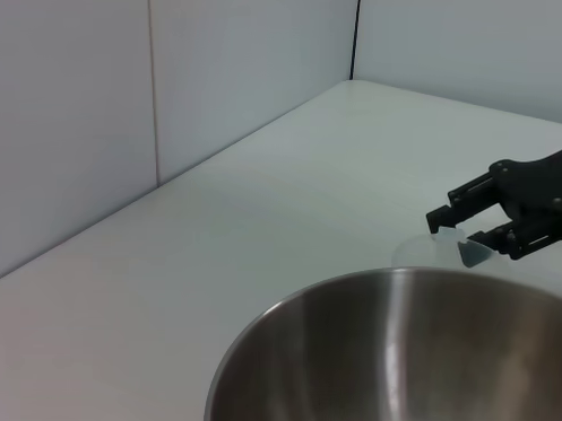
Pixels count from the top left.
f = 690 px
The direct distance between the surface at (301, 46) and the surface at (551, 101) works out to 0.31 m.
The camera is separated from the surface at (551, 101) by 0.82 m.
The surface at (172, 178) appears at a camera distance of 0.65 m.
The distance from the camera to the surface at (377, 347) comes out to 0.37 m.
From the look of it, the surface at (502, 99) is 0.85 m from the camera.
